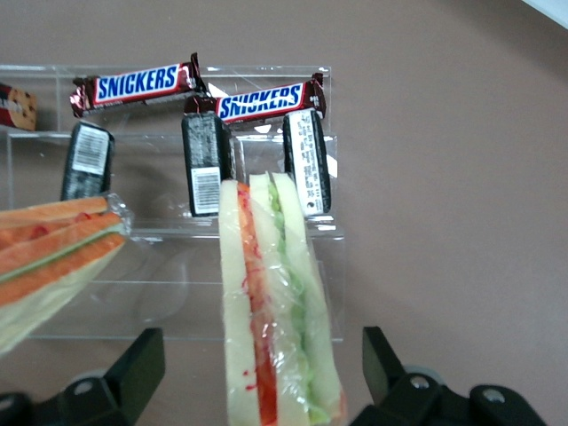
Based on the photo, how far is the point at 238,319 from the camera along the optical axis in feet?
0.517

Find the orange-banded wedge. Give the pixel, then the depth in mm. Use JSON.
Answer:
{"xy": [54, 258], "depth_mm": 189}

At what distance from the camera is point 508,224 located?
386 mm

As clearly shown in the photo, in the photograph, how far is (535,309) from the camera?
389 mm

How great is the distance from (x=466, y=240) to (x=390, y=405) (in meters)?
0.350

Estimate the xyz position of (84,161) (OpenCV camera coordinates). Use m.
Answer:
(-0.147, -0.038, 0.245)

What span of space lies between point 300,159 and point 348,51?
20.9 centimetres

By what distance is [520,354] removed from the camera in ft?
1.279

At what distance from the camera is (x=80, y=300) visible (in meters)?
0.392

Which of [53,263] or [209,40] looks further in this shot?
[209,40]

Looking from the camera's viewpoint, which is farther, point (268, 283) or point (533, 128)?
point (533, 128)

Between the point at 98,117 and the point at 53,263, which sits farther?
the point at 98,117

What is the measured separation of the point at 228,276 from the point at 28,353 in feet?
1.227

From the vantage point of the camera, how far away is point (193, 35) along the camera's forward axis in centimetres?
38.3

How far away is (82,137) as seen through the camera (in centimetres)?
24.3

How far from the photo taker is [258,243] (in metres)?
0.189

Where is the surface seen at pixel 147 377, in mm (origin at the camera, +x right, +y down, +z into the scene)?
(-51, 60, 124)

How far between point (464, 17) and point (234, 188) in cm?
34.9

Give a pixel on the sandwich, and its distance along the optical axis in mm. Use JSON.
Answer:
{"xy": [274, 310], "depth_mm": 163}
